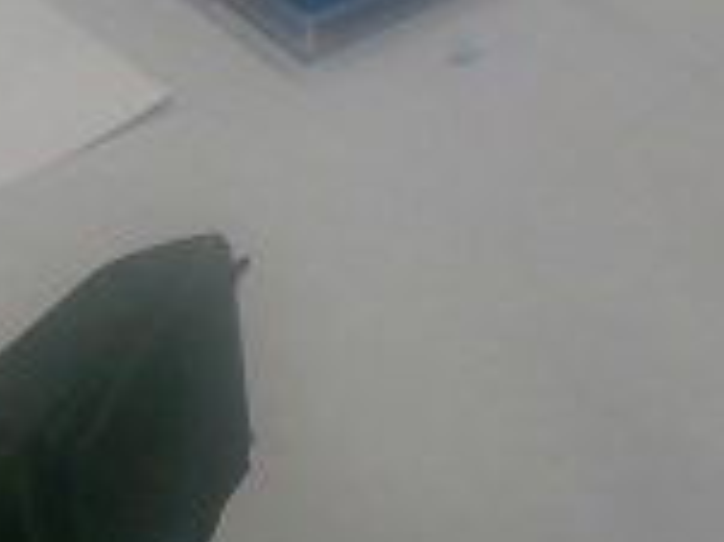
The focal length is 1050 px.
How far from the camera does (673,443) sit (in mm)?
193

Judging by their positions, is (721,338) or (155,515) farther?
(721,338)

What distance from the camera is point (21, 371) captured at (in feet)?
0.248

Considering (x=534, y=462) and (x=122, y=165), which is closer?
(x=534, y=462)

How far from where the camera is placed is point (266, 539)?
177 mm

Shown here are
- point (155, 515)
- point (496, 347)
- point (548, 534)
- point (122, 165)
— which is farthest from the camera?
point (122, 165)

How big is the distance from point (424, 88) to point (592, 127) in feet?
0.140

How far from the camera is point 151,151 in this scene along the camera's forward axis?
0.237 m

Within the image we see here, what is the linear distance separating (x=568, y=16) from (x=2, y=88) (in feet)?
0.472

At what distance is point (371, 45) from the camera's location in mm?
269

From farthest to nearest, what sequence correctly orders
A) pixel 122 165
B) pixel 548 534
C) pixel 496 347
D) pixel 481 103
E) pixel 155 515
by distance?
pixel 481 103, pixel 122 165, pixel 496 347, pixel 548 534, pixel 155 515

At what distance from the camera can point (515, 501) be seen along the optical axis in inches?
7.21

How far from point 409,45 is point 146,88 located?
6.6cm

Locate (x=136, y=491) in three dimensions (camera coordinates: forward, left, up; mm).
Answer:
(77, 15, -16)

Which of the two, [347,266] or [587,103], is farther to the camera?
[587,103]

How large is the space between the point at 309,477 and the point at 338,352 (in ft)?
0.090

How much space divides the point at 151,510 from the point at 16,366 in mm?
14

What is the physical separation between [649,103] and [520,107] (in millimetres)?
35

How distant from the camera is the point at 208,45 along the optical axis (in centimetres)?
26.3

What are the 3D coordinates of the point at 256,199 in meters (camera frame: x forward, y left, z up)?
(0.229, 0.021, 0.015)

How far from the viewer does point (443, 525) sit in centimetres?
17.9

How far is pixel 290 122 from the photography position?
0.247 metres

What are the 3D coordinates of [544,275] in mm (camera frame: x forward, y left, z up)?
(220, -39, -1)
